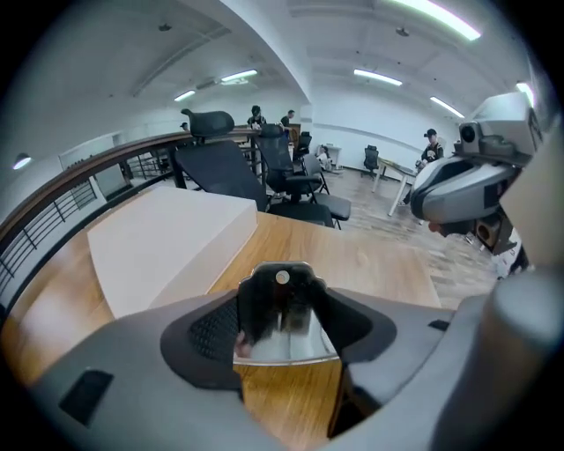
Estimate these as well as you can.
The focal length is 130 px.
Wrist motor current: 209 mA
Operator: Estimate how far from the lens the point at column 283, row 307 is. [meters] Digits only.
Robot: 0.08
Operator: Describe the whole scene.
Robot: A grey and black gripper reaches over a wooden surface with a large white angular object on the left and another piece of grey and white equipment on the right. Behind it are black office chairs, a dark railing and a white table on a wood-look floor. A few people are in the background under bright ceiling lights.
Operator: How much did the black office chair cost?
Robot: I can't tell its price from a photo.
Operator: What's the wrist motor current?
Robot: 209 mA
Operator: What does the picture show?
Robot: A fisheye view from a gripper over a wooden surface in a large white room, with black office chairs and a few people in the background.
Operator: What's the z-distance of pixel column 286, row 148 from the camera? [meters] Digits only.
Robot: 1.67
